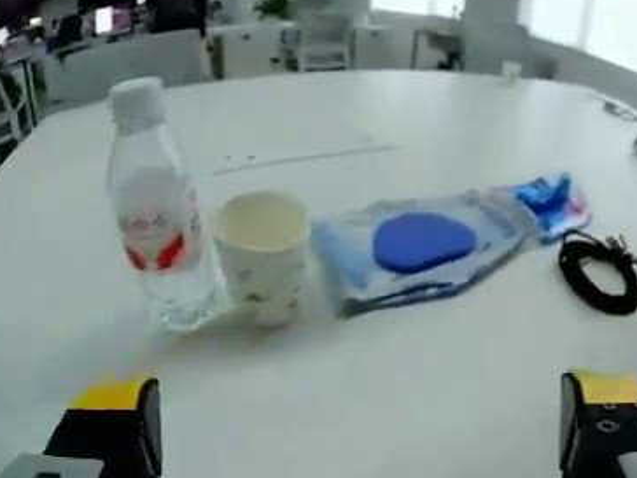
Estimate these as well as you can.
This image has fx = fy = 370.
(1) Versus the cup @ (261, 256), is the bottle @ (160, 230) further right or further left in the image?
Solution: Left
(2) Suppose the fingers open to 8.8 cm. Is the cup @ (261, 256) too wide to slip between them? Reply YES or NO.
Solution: NO
